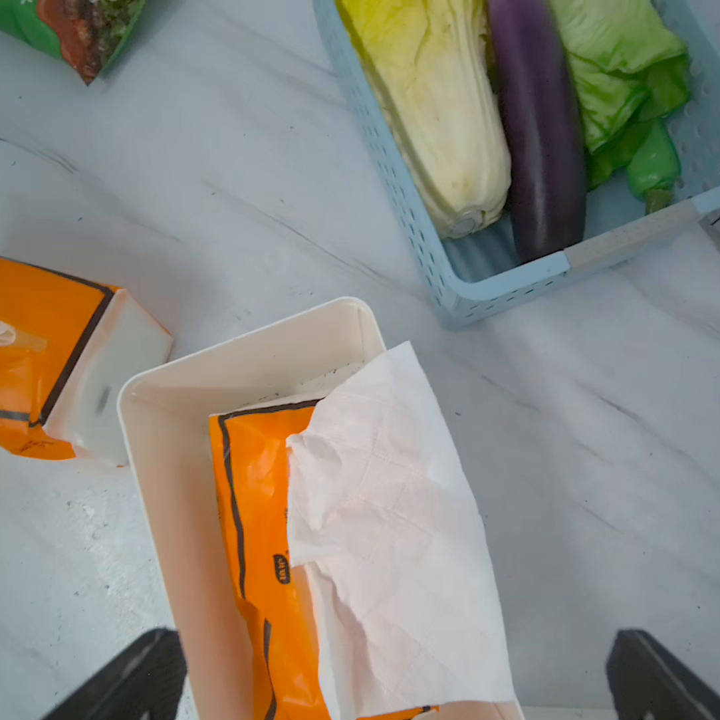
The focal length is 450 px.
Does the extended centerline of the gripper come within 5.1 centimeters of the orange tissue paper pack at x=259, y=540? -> nope
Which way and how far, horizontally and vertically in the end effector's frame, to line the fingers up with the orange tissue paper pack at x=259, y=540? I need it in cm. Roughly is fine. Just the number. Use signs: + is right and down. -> [-7, 6]
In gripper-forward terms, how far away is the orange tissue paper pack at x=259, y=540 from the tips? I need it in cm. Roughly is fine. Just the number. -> 10
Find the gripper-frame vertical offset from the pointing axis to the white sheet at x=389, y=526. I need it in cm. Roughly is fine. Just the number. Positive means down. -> 5
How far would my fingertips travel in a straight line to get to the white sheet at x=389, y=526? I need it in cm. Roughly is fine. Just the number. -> 10
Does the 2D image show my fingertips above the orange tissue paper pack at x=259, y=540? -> nope
